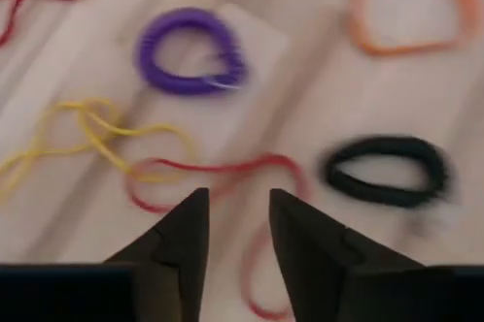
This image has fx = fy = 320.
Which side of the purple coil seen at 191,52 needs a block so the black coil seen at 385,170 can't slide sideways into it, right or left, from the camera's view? Right
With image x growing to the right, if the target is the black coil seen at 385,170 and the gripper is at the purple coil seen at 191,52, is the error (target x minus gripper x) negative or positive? Positive
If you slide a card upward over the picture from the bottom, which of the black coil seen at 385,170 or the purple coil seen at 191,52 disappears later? The purple coil
